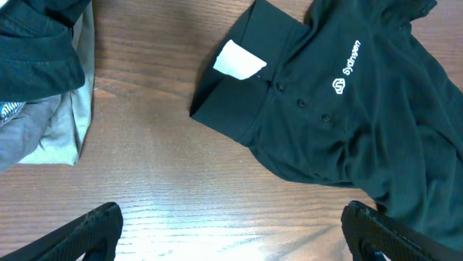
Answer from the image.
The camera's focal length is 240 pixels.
Where's the grey garment located at x=22, y=131 relative to the claw, left or right? Reply in plain English. -> Hmm, left.
Operator check: the shirt located at x=343, y=116 left or right of TCP? Reply in plain English. -> The answer is right.
how far forward along the approach axis is the shirt located at x=343, y=116 relative to the finger tips
Reply in plain English. -> Estimated 25.0 cm.
